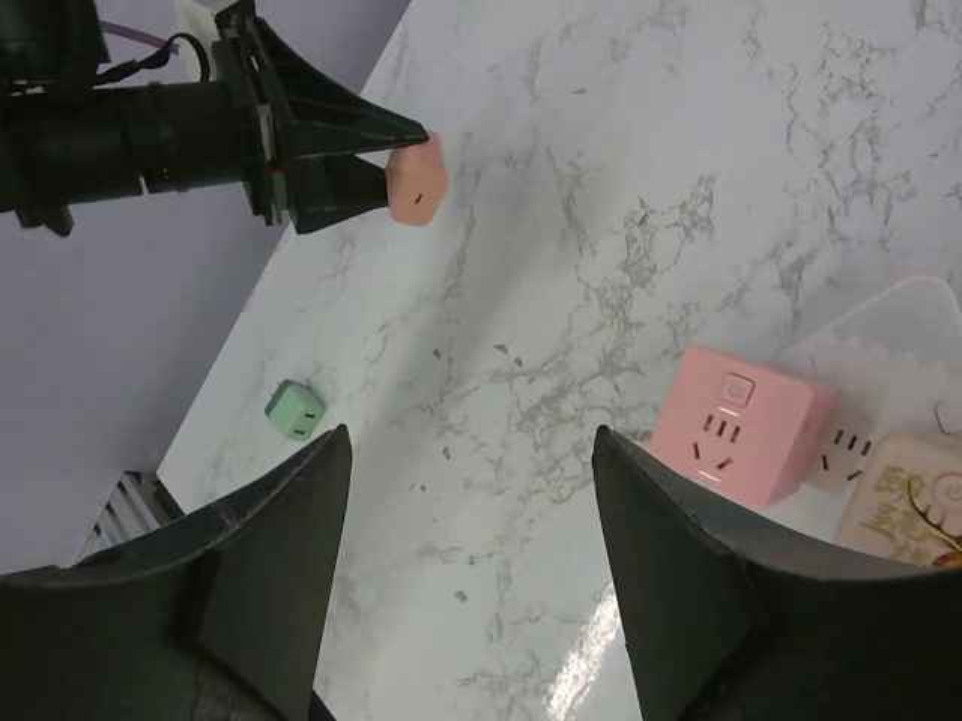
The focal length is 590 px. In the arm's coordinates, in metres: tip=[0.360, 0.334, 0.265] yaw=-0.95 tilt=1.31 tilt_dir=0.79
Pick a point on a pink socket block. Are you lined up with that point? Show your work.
Pink socket block: pixel (743, 427)
Spot straight below the gripper: (699, 535)
Gap right in the picture ≈ 0.045 m
Gap up in the picture ≈ 0.034 m
Picture right, in the arm's axes = (cos(yaw), sin(yaw)) = (cos(-0.95), sin(-0.95)) = (0.582, -0.813)
Picture up, in the arm's axes = (-sin(yaw), cos(yaw)) = (0.813, 0.582)
Move = gap right * picture right + gap up * picture up = 0.045 * (0.582, -0.813) + 0.034 * (0.813, 0.582) = (0.054, -0.017) m
Target = tip + move = (0.360, 0.334) + (0.054, -0.017) = (0.414, 0.317) m
Length of the move = sqrt(0.054^2 + (-0.017)^2) = 0.057 m
Lined up (within 0.02 m)? 0.057 >= 0.02, so no
